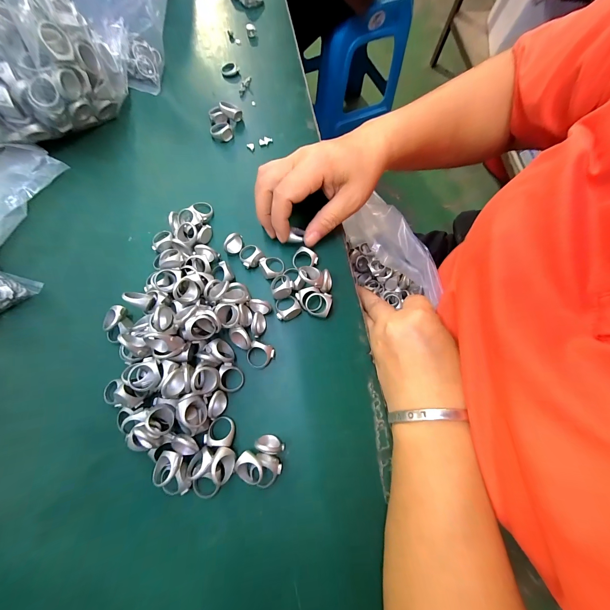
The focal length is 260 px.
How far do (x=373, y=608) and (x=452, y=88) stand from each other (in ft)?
1.425

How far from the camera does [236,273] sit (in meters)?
0.251

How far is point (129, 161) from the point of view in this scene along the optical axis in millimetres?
282

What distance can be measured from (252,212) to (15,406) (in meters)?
0.261

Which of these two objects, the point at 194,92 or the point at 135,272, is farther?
the point at 194,92

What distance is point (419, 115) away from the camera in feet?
0.782

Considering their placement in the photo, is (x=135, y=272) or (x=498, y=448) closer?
(x=498, y=448)

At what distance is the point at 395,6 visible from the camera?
768 mm

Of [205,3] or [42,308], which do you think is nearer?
[42,308]

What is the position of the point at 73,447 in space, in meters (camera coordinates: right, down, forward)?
(-0.181, 0.112, 0.207)

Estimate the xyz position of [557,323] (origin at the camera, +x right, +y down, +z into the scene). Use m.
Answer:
(0.144, 0.010, 0.151)

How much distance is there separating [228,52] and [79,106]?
0.631 feet

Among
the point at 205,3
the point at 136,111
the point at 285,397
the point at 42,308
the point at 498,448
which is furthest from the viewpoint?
the point at 205,3

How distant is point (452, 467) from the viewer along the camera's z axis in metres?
0.160

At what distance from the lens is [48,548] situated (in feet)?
0.610

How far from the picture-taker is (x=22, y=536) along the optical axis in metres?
0.187

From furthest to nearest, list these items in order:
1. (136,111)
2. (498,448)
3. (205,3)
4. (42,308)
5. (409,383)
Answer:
(205,3) > (136,111) > (42,308) > (409,383) > (498,448)

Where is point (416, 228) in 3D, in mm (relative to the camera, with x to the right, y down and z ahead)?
(459, -318, 1090)

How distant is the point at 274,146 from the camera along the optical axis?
0.299m

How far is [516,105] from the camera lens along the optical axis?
24.0 cm

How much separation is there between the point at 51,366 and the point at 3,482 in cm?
8.6

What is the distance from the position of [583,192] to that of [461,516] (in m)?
0.203

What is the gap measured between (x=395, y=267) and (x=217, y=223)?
21.8 centimetres
